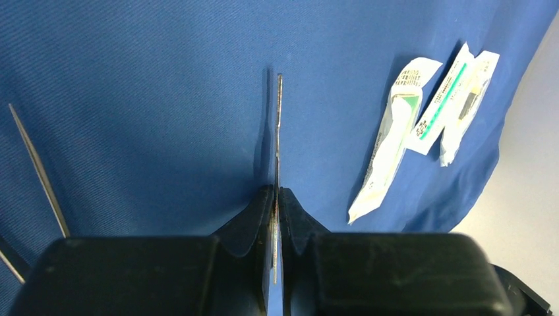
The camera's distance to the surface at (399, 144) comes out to 22.2 centimeters.
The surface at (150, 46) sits 8.2 centimeters from the camera.
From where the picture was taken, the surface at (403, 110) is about 20.1 centimeters away.
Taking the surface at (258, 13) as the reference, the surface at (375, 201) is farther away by 14.1 centimeters.
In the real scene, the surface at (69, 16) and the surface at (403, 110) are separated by 19.2 centimeters, point to point.
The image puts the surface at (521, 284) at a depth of 30.6 centimeters.
